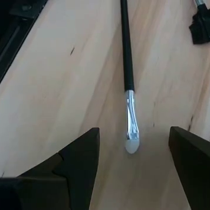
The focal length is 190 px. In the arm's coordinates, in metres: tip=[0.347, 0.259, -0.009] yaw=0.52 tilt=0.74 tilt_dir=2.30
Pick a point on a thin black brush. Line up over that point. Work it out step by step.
Thin black brush: pixel (128, 77)
Going straight down, the gripper lands at: (140, 137)
Error right in the image ≈ -0.005 m
Error up in the image ≈ 0.035 m
Image right, in the arm's axes = (cos(yaw), sin(yaw)) = (cos(0.52), sin(0.52)) = (0.868, 0.497)
Image up, in the arm's axes = (-sin(yaw), cos(yaw)) = (-0.497, 0.868)
Move = error right × image right + error up × image up = -0.005 × (0.868, 0.497) + 0.035 × (-0.497, 0.868) = (-0.022, 0.028) m
Target = tip + move = (0.347, 0.259) + (-0.022, 0.028) = (0.325, 0.287) m
Length of the move = √((-0.022)² + 0.028²) = 0.036 m
Lined up to begin with (within 0.02 m)? 0.036 ≥ 0.02, so no
